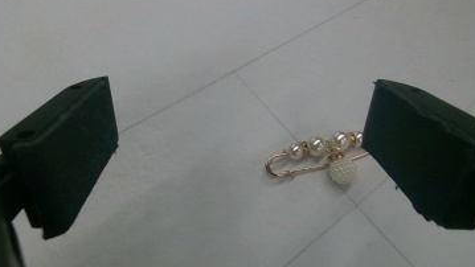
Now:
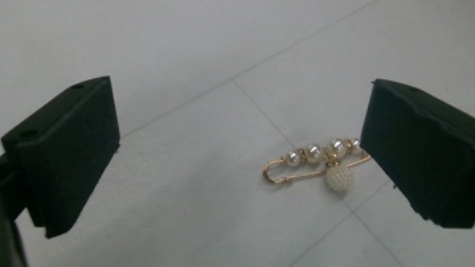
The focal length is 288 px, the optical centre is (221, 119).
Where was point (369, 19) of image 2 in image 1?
[373, 10]
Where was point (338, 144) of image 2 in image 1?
[341, 137]
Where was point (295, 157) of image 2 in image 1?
[298, 151]
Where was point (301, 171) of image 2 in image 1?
[303, 164]
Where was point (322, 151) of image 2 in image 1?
[325, 144]
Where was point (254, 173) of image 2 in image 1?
[257, 167]
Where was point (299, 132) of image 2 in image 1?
[302, 125]
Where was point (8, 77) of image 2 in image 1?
[7, 71]
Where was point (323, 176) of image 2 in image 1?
[326, 169]
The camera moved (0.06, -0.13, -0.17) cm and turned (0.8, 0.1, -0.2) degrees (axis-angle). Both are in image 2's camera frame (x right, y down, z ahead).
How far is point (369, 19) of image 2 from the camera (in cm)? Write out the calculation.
In image 1: (373, 10)
Lens distortion: small
Without the rotation = (373, 10) rotated by (-0.8, -0.1, 0.2) degrees = (372, 15)
Shift in y = 15 - 19 = -4 px, too small to triangulate
Depth ~ 19.7 cm
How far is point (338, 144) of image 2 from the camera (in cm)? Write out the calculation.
In image 1: (341, 137)
Lens distortion: small
Without the rotation = (341, 137) rotated by (-0.8, -0.1, 0.2) degrees = (340, 141)
Shift in y = 141 - 144 = -3 px, too small to triangulate
Depth ~ 14.1 cm
